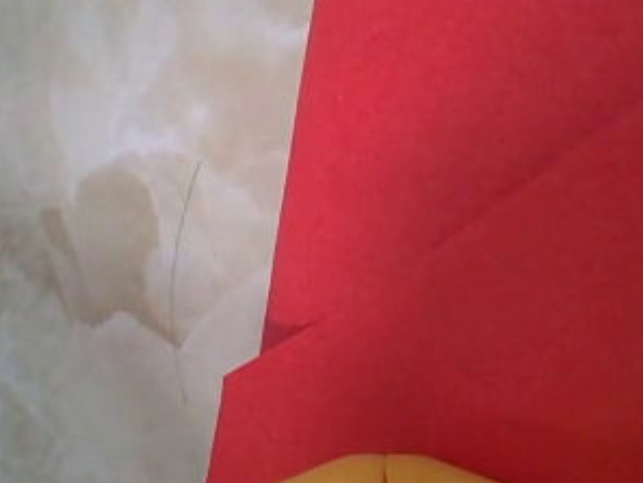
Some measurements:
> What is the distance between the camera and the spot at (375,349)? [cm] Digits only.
9.5
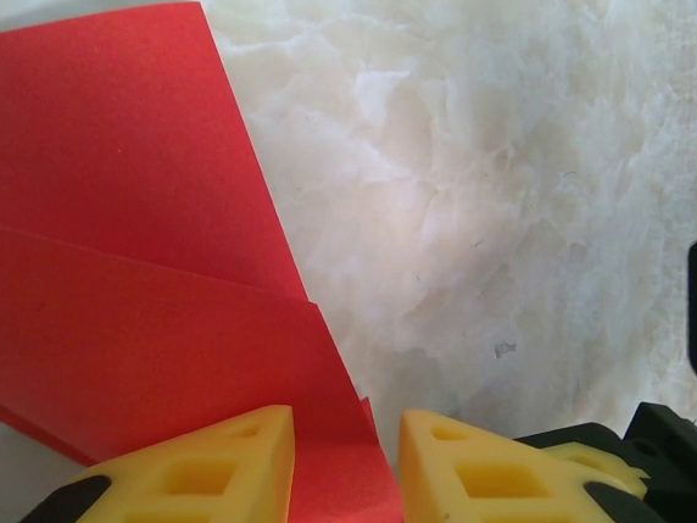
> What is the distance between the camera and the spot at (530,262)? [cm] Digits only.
18.5
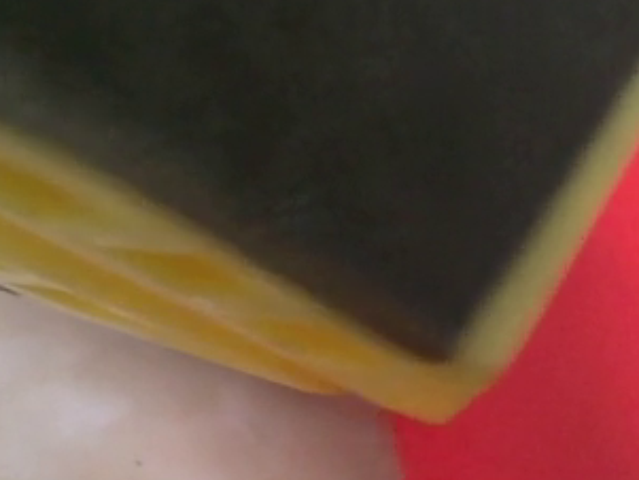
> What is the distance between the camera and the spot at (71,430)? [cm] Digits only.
12.6
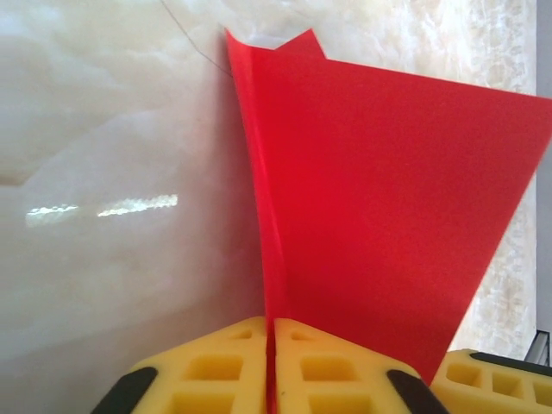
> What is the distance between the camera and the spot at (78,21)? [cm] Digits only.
7.3
